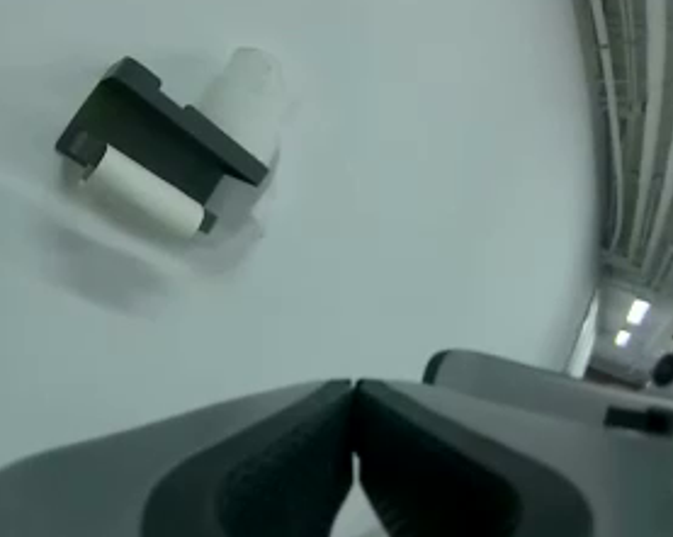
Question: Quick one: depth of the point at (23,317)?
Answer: 31.3 cm.

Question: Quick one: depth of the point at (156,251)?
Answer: 39.0 cm.

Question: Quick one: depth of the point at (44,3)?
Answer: 22.3 cm.

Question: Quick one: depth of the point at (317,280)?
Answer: 56.8 cm.

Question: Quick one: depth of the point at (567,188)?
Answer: 143.6 cm.

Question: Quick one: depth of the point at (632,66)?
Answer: 128.8 cm.

